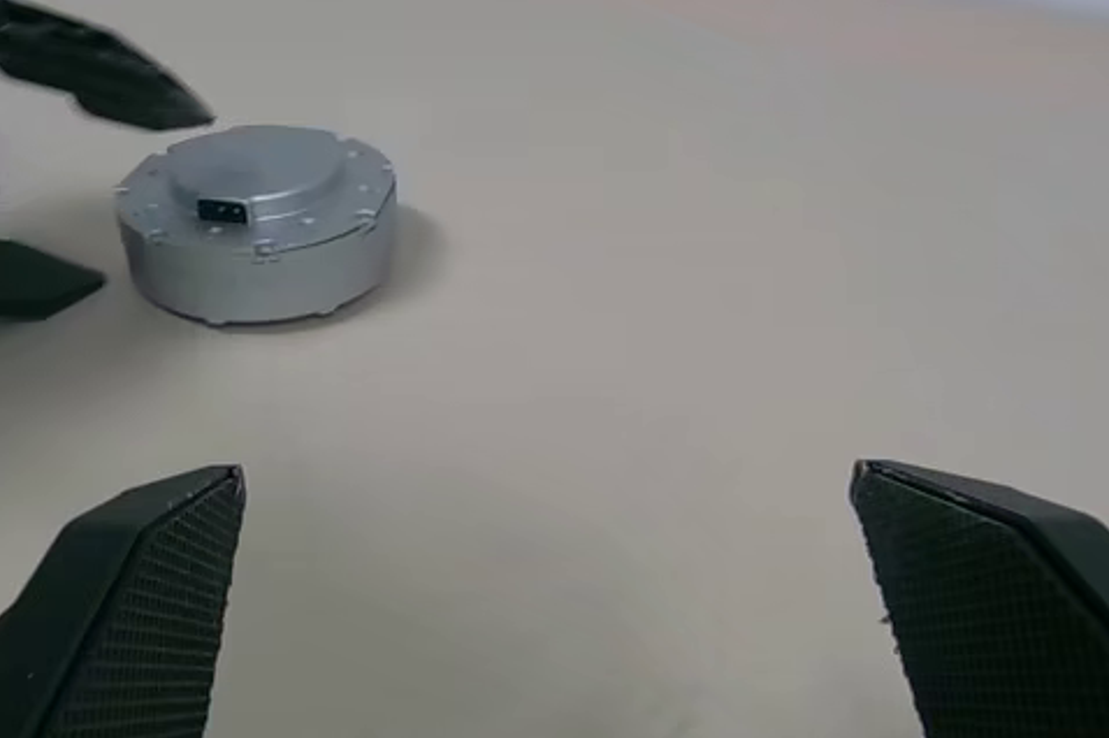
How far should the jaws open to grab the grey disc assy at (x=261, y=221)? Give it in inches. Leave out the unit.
3.3

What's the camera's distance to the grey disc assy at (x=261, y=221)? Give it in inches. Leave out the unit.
10.9

